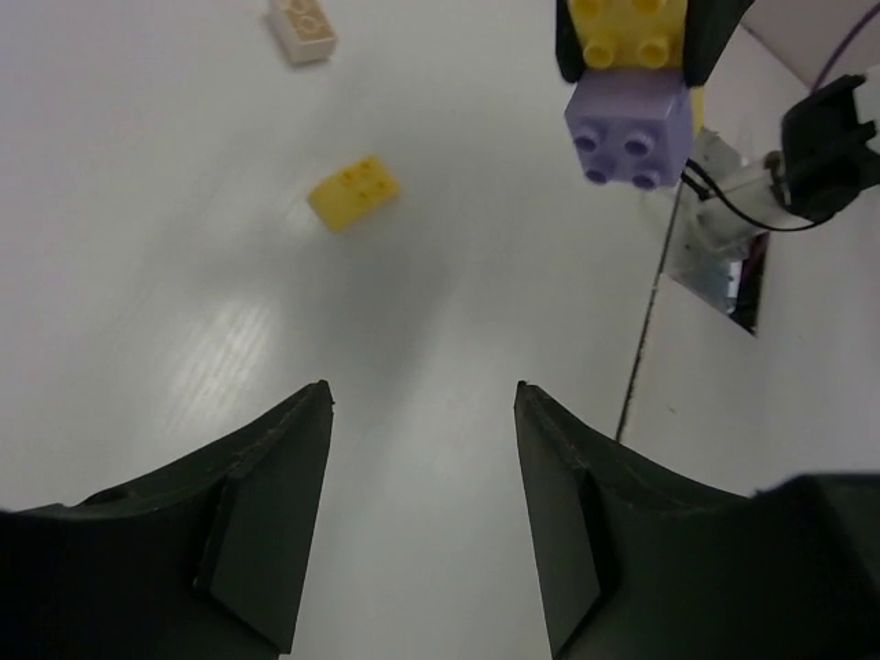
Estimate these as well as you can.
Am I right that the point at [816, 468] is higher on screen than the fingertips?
No.
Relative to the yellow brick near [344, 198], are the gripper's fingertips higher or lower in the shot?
Lower.
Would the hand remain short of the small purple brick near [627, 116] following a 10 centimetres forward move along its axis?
No.
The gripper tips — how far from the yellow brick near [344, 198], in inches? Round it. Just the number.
10
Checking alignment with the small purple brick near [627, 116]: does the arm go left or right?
right
